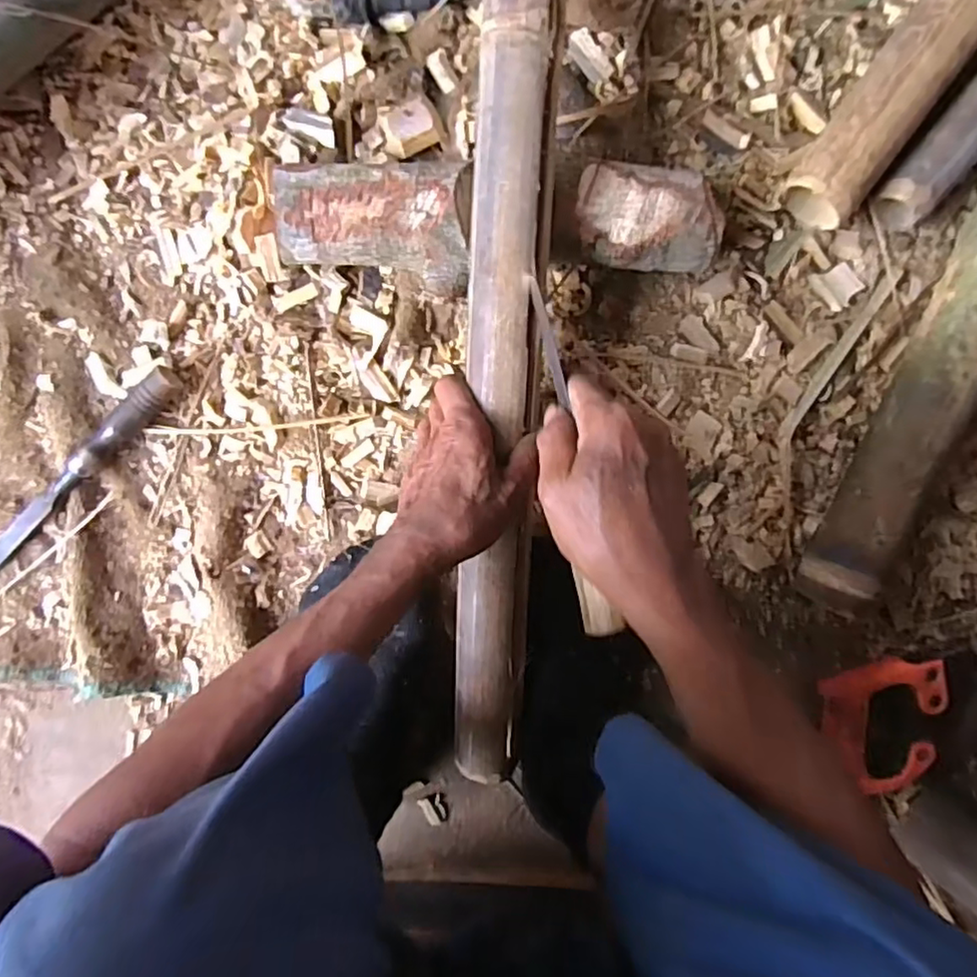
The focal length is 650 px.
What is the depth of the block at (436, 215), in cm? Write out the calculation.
Edge pixels: (274, 226), (722, 226)
Physical span: about 34.0 cm
Span in the image = 722 - 274 = 448 px
Depth = focal length * physical span / span in the image = 650 * 34.0 / 448 = 49.3 cm
